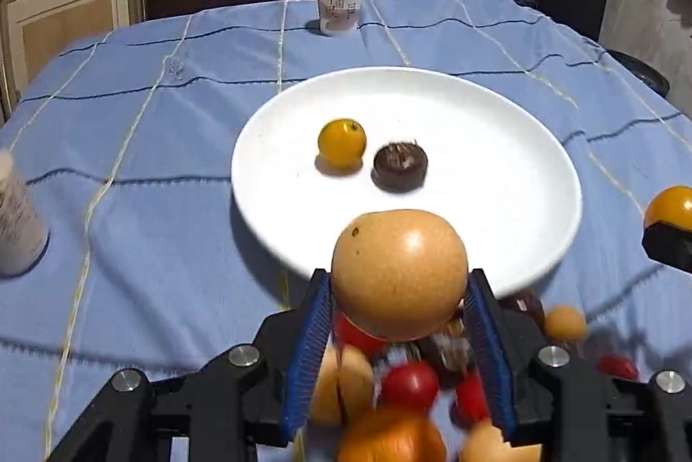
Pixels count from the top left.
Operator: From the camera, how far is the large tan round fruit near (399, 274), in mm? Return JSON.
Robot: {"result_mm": 100}
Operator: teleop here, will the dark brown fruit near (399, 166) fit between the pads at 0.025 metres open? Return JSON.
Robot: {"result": false}
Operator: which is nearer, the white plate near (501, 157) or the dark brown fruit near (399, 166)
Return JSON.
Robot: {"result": "dark brown fruit"}
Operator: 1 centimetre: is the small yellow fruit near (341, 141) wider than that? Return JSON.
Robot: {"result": true}
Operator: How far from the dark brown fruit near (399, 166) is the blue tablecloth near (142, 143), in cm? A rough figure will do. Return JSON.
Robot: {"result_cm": 25}
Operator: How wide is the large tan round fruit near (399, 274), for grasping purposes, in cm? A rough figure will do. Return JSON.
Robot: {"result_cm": 4}
